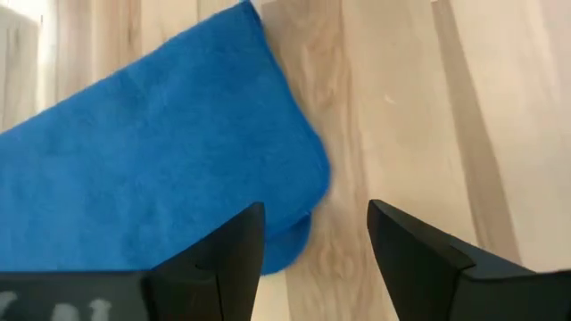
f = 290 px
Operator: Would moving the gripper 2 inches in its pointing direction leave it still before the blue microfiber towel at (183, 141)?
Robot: yep
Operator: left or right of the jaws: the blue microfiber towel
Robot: left
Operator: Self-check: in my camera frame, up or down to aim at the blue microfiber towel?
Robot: up
